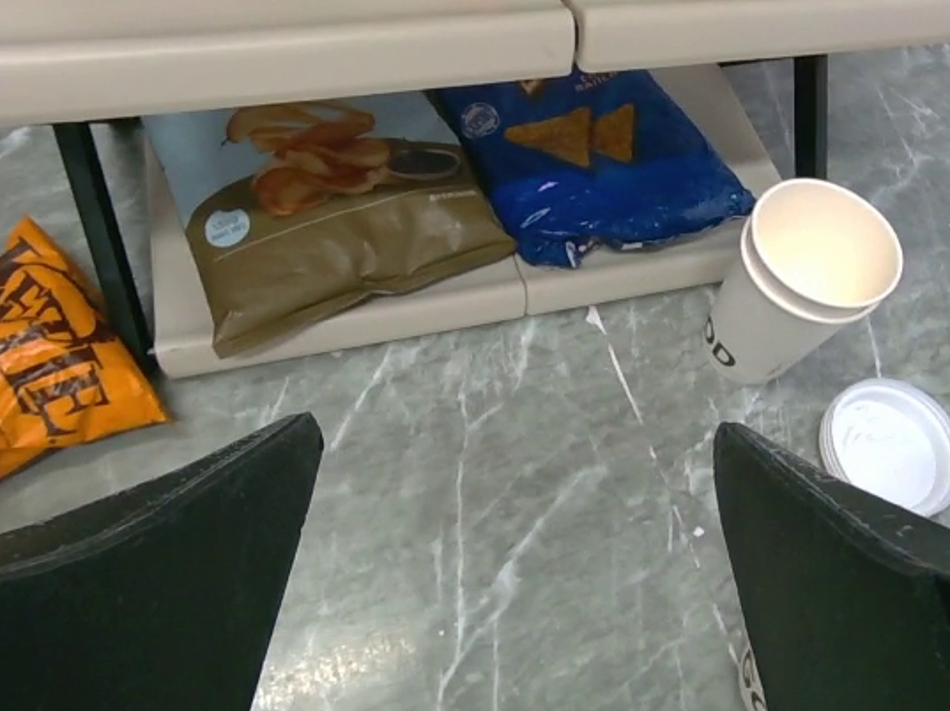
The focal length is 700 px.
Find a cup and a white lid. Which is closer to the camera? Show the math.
Cup: at (816, 267), depth ~ 41.1 cm
White lid: at (890, 444), depth ~ 45.5 cm
Compare the depths: 41.1 < 45.5
Closer: cup
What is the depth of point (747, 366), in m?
0.455
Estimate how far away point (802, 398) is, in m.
0.482
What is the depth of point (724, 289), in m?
0.436
